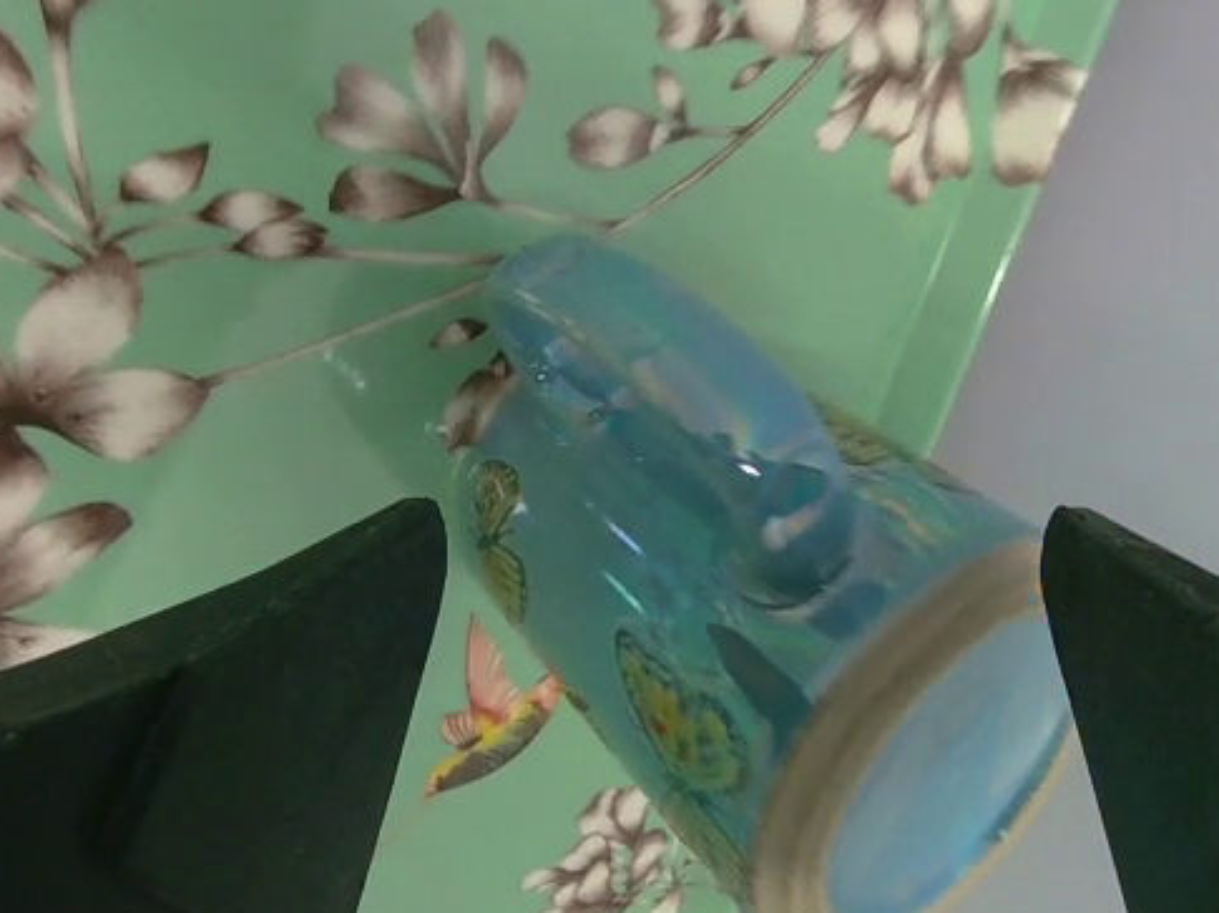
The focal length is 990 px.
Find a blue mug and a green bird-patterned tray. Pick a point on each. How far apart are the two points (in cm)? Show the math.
Blue mug: pixel (792, 622), depth: about 14.6 cm
Green bird-patterned tray: pixel (300, 56), depth: about 16.7 cm
Gap in the image plane: about 12.3 cm
Depth gap = 16.7 - 14.6 = 2.1 cm
Distance = sqrt(gap in the image plane^2 + depth gap^2) = sqrt(12.3^2 + 2.1^2) = 12.5 cm
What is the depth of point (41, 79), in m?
0.15
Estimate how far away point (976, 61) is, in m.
0.27
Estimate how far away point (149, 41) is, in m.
0.15
